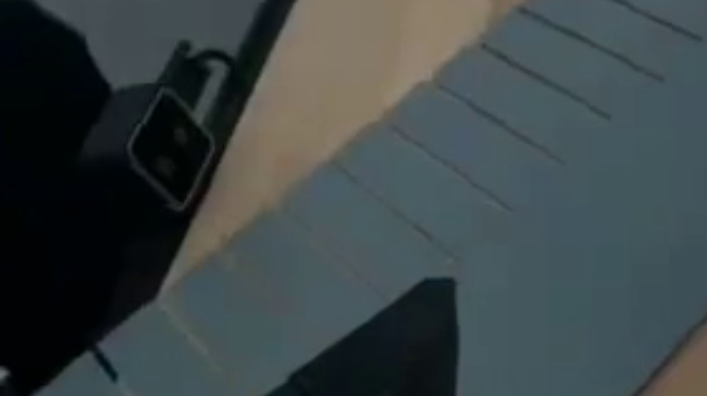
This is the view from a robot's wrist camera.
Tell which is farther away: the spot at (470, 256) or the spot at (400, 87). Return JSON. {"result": "spot at (400, 87)"}
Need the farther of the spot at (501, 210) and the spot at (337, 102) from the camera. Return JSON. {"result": "spot at (337, 102)"}
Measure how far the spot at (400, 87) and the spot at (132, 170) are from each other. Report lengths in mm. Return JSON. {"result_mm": 129}
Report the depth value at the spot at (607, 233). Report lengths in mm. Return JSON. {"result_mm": 319}
